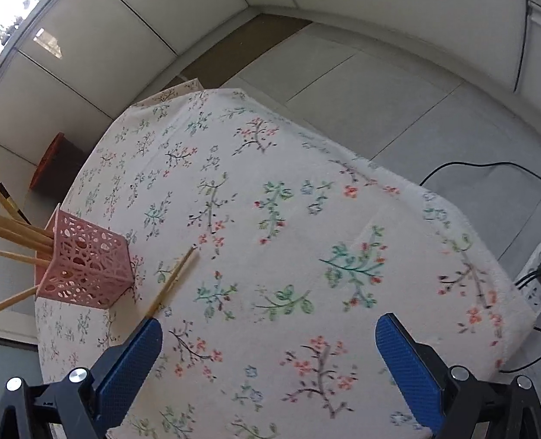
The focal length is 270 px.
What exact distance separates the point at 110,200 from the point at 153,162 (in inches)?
3.96

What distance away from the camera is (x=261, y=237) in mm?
207

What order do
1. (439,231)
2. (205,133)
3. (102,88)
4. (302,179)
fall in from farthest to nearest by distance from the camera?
(102,88) → (205,133) → (302,179) → (439,231)

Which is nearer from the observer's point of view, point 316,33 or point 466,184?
point 466,184

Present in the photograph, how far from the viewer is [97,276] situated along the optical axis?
0.222 m

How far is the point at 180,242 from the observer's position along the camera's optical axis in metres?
0.246

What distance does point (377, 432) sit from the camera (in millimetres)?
115

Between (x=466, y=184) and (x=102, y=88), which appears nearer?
(x=466, y=184)

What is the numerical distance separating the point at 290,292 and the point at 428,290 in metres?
0.094

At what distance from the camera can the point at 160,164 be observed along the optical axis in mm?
319

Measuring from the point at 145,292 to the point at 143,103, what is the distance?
409mm

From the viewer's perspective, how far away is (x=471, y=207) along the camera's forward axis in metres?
0.360

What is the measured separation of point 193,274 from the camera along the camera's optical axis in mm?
225

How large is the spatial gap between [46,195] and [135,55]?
2.297 ft

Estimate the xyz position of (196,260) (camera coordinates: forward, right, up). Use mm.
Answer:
(229, -66, -36)

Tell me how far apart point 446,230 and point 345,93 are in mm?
522

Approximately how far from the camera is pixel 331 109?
0.577 metres

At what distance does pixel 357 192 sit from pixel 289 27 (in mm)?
982

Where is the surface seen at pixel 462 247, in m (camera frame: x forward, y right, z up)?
(0.142, 0.127, -0.015)

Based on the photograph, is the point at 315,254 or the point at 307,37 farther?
the point at 307,37

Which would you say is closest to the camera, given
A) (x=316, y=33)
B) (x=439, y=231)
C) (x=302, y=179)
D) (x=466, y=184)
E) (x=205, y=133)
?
(x=439, y=231)

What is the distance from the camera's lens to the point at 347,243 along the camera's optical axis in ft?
0.573

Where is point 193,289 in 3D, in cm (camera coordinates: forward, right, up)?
(21.9, -6.7, -6.0)
